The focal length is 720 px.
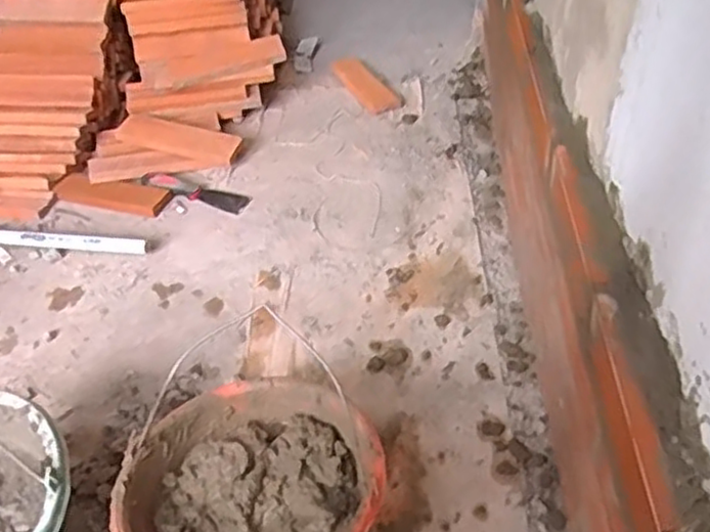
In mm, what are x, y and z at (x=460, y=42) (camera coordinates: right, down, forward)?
(248, -523, 1683)

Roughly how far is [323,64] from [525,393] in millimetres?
1015

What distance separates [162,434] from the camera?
2.396 feet

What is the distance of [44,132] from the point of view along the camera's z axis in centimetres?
135.8

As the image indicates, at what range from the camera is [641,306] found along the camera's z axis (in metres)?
0.635

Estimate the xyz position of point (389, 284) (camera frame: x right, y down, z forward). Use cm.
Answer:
(5.2, 2.9, 109.2)

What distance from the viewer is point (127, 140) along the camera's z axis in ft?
4.481

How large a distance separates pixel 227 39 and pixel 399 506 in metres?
1.019

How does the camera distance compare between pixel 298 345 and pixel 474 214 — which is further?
pixel 474 214

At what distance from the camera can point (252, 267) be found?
1.137m

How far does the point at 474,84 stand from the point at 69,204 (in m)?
0.855

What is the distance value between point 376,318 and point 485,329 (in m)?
0.155

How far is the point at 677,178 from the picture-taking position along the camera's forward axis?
0.560 m

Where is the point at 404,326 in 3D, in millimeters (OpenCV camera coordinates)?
(71, 87, 1023)

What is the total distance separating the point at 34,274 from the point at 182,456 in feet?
1.874

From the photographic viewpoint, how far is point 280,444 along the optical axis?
737 millimetres

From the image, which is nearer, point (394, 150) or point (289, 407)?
point (289, 407)

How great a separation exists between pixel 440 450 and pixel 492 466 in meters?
0.063

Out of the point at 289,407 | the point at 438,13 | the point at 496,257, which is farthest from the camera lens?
the point at 438,13

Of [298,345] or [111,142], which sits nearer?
[298,345]

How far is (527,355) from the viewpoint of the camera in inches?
38.51

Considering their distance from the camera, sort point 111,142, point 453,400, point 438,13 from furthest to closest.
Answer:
point 438,13 > point 111,142 > point 453,400

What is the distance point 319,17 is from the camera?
1873 millimetres
